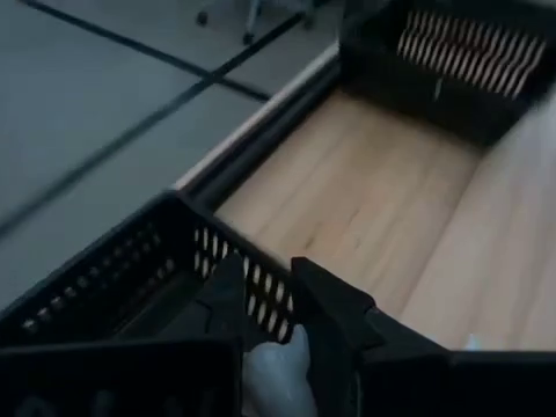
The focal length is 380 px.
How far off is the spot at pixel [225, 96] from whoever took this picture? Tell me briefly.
About 1.74 m from the camera.
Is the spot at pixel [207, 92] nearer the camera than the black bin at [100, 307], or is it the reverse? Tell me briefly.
Should be the black bin at [100, 307].
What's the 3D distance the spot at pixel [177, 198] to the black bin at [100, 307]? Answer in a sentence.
I'd say 0.07 m.
